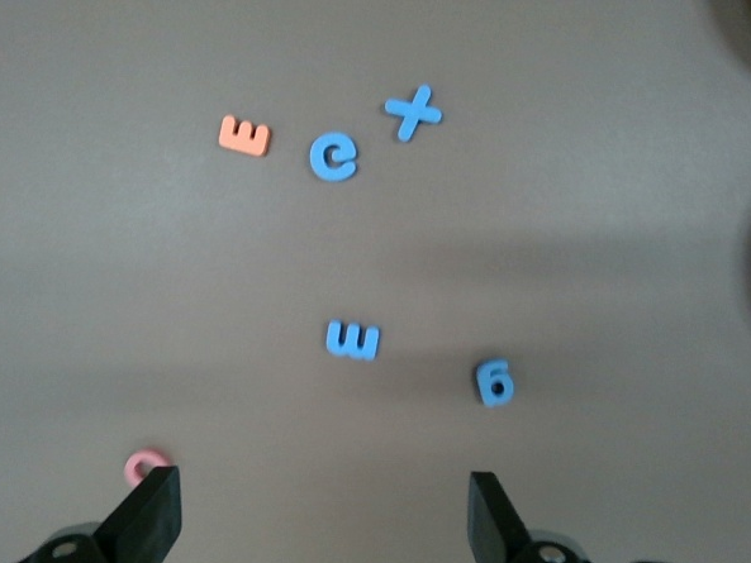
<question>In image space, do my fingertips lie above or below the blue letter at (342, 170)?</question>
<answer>below</answer>
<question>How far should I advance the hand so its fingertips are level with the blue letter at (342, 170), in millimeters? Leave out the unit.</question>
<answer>185</answer>
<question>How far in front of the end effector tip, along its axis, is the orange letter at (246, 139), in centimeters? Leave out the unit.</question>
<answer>18.3</answer>
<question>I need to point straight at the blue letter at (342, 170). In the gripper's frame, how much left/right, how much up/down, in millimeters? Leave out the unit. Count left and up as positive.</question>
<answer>-1, 142</answer>
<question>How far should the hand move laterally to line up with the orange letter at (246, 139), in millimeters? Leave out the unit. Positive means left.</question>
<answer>65</answer>
